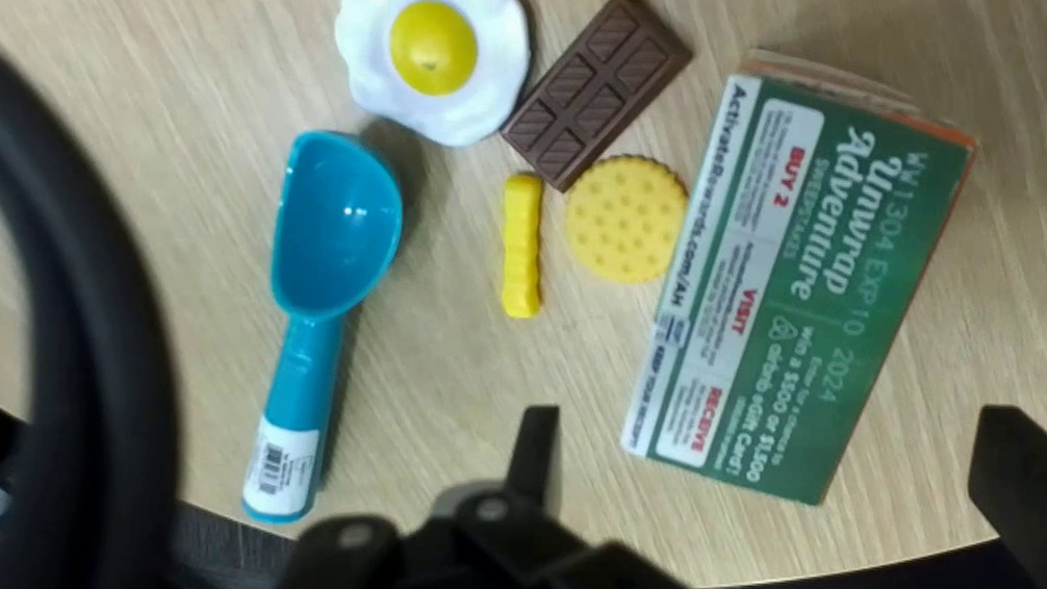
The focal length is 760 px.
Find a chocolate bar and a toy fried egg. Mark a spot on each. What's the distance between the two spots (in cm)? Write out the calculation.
Chocolate bar: at (596, 91), depth ≈ 25.9 cm
Toy fried egg: at (434, 49), depth ≈ 26.0 cm
Gap across the image ≈ 5.7 cm
Depth gap = 26.0 - 25.9 = 0.1 cm
Straight-line distance = √(gap across the image² + depth gap²) = √(5.7² + 0.1²) = 5.7 cm
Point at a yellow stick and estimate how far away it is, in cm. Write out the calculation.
Location: (522, 248)
Edge pixels: (520, 319), (524, 173)
Size in pixels = √((524 - 520)² + (319 - 173)²) = 146 px
Physical size ≈ 5.5 cm
Distance = focal length × physical size / size in pixels = 760 × 5.5 / 146 = 28.6 cm
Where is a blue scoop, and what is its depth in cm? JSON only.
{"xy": [329, 232], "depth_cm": 28.4}
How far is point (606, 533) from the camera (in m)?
0.339
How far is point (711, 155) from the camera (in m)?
0.154
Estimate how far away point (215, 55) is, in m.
0.282
